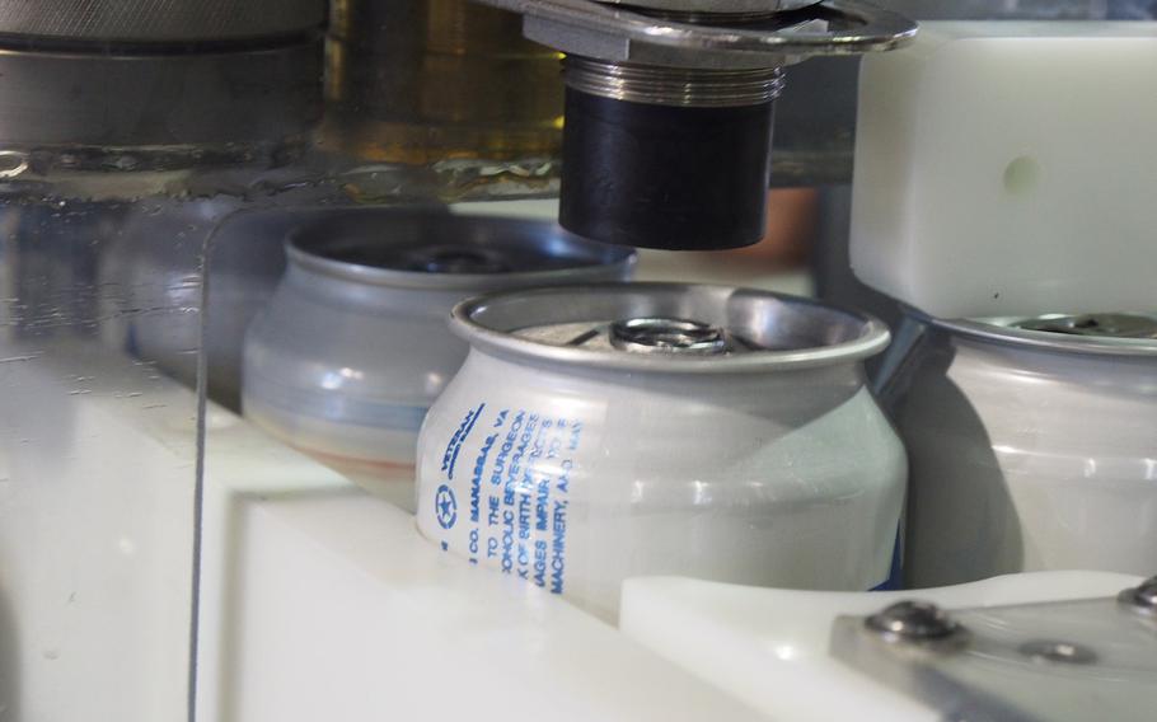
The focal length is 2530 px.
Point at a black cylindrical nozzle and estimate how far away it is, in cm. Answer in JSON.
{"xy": [666, 172], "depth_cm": 34.2}
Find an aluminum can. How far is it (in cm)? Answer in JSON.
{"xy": [661, 440], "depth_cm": 32.3}
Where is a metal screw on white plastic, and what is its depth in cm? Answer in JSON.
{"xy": [914, 624], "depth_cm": 29.6}
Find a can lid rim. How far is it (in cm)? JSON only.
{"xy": [664, 362], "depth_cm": 32.0}
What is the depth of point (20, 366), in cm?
36.1
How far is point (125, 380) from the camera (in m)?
0.37
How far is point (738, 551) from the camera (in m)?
0.32
